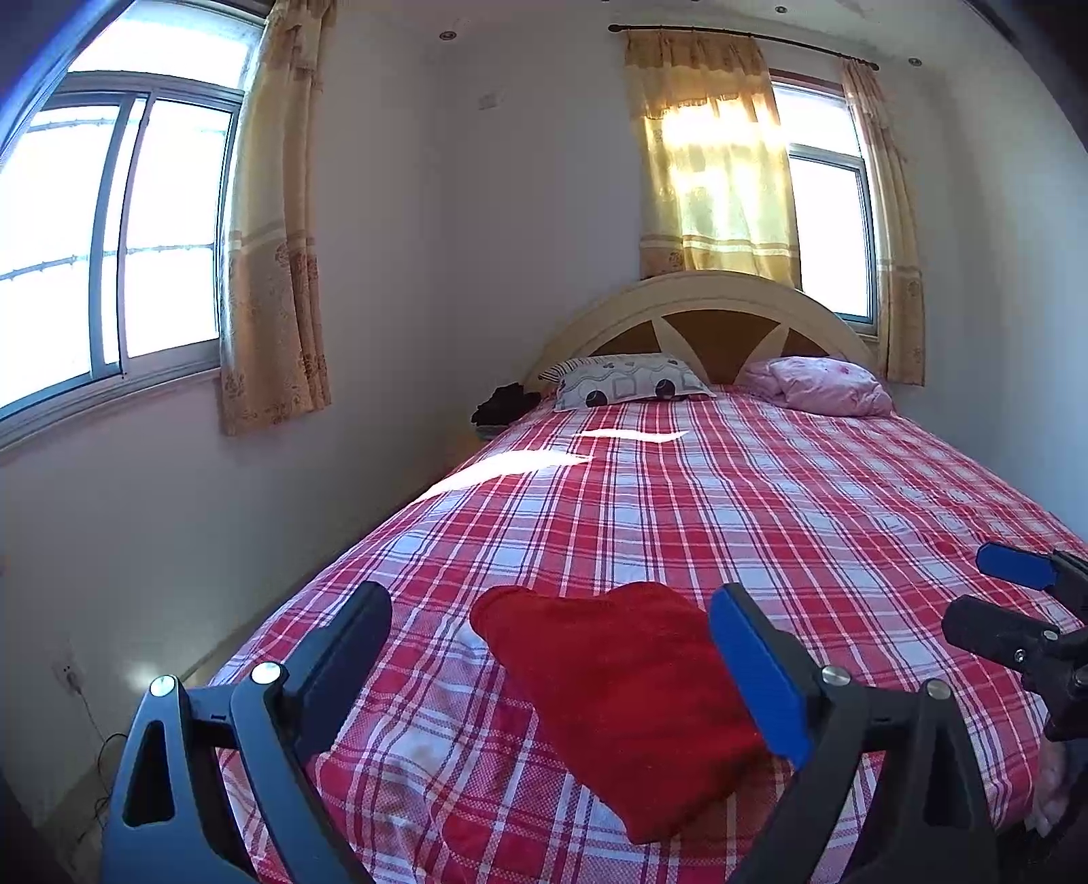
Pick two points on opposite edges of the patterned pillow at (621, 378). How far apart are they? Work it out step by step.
Actual size ≈ 54.3 cm
Edge pixels: (555, 385), (694, 372)
Apparent size = sqrt((694 - 555)^2 + (385 - 372)^2) = 140 px
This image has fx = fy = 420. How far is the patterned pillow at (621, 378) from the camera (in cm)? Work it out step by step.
Depth = focal length * actual size / apparent size = 420 * 54.3 / 140 = 162.9 cm
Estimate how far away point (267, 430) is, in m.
1.149
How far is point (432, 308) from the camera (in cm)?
204.8
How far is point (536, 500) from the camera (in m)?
0.750
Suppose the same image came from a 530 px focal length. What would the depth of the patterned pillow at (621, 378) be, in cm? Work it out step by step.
Depth = focal length * actual size / apparent size = 530 * 54.3 / 140 = 205.6 cm
